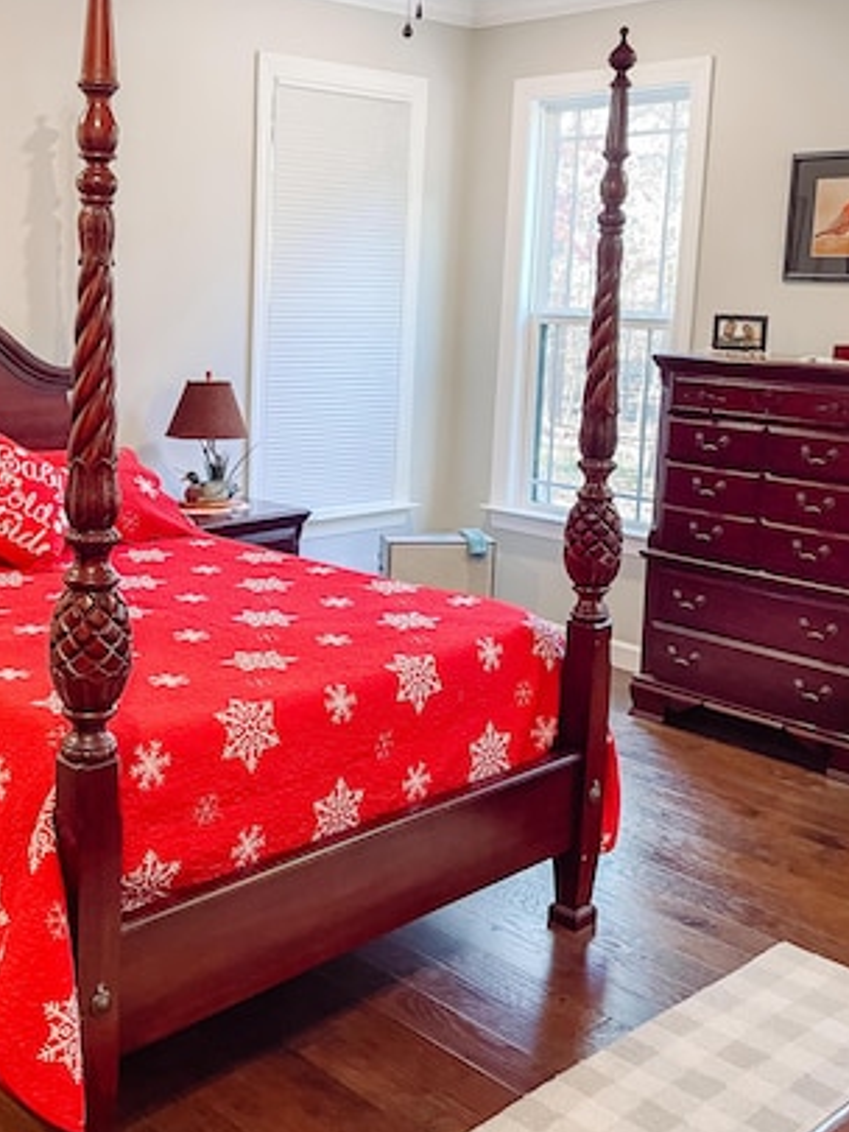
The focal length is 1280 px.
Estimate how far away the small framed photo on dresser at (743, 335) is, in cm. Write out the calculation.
Edges: (712, 333), (768, 333)
Physical span ≈ 21.0 cm
Span in pixels = 768 - 712 = 56 px
Depth = focal length × physical span / span in pixels = 1280 × 21.0 / 56 = 480.0 cm
